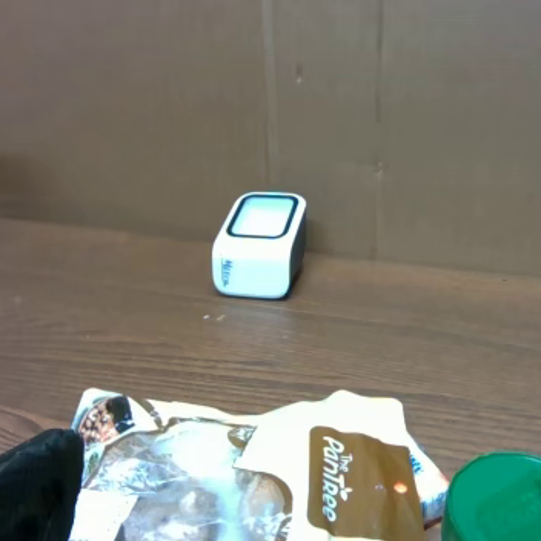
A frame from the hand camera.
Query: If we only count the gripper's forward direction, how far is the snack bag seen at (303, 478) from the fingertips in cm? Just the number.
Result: 13.2
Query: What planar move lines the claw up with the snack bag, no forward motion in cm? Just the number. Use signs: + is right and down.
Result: (-1.2, 14.6)
